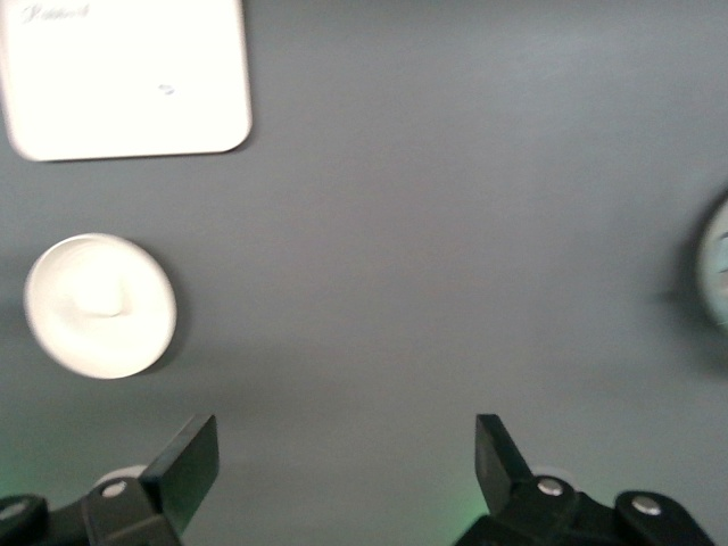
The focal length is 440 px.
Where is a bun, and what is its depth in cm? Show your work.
Pixel: (100, 298)
Edge pixels: (25, 305), (175, 305)
Span in the image = 175 - 25 = 150 px
Actual span ≈ 20.2 cm
Depth = focal length * actual span / span in the image = 440 * 20.2 / 150 = 59.3 cm
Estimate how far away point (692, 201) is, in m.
0.561
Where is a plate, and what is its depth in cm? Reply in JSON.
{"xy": [147, 336], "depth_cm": 61.2}
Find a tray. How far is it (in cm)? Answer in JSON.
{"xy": [126, 80], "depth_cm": 55.1}
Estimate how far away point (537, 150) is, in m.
0.555
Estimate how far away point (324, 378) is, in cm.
62.2
